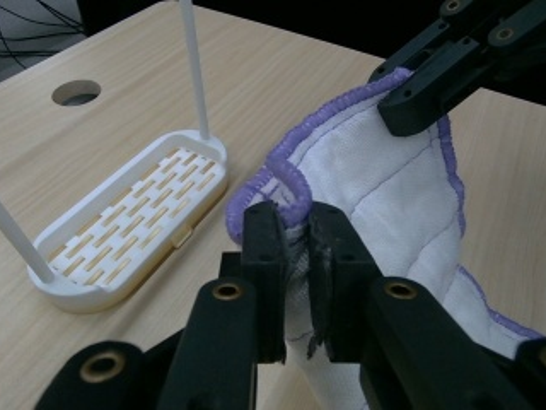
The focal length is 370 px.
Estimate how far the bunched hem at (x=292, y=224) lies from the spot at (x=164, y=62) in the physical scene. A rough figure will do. 393 millimeters
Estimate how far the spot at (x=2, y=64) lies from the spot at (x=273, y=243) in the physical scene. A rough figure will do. 1922 millimeters
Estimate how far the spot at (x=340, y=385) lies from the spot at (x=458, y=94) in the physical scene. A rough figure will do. 112 millimeters
